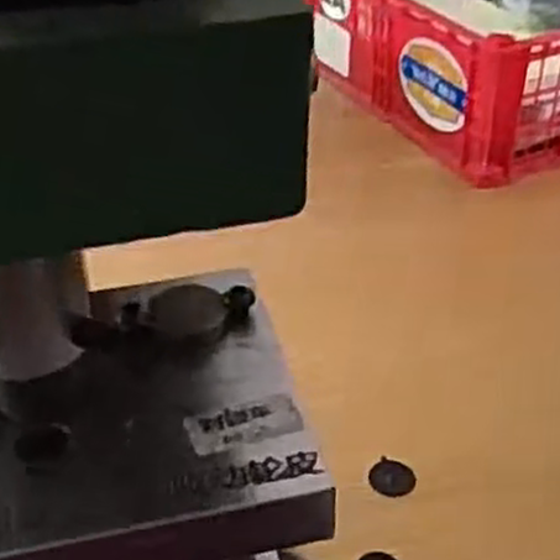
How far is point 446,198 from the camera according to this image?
84.5cm

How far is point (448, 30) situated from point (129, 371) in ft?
2.162

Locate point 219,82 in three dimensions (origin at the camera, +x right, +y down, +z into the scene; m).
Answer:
(-0.010, -0.032, 0.162)

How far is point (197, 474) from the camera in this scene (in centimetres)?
23.8

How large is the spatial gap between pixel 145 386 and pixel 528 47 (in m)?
0.642

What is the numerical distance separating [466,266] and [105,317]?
55.0 cm

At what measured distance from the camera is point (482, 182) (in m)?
0.861

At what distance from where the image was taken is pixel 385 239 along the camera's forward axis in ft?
2.622

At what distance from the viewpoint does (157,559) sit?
238 millimetres

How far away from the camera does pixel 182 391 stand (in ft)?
0.850

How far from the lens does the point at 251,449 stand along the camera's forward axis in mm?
245

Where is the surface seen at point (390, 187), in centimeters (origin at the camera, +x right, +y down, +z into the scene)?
(9.5, -7.9, 84.5)

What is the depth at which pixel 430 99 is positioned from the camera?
2.953ft

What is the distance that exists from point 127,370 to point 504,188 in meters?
0.657

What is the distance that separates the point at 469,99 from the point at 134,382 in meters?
0.644

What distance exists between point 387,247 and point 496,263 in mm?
89

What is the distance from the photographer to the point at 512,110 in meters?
0.830

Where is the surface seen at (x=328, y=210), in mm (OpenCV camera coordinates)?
(40, -56, 808)
